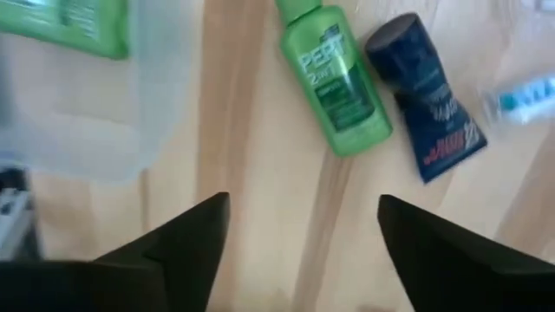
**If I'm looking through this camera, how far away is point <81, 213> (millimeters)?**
237 mm

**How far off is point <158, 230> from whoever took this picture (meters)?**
0.074 m

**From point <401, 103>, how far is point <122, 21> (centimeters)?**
16.4 cm

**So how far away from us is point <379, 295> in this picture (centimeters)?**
22.9 cm

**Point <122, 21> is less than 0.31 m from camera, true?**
Yes

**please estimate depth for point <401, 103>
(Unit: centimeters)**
16.6 cm

